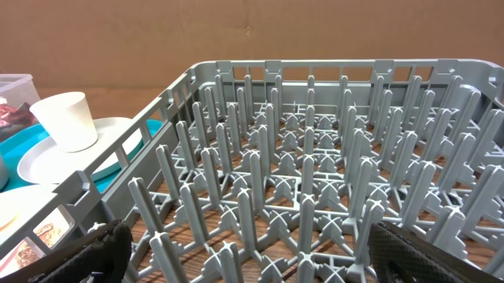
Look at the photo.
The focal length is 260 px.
[request] Teleop check — nudging the hand 64 centimetres forward, would it still be short of the white cup seen at (61,113)? Reply YES or NO.
[reply] NO.
[request] How far to the side of the end effector does the white cup seen at (61,113) lie? [centimetres] Roughly is fine.
[reply] 29 centimetres left.
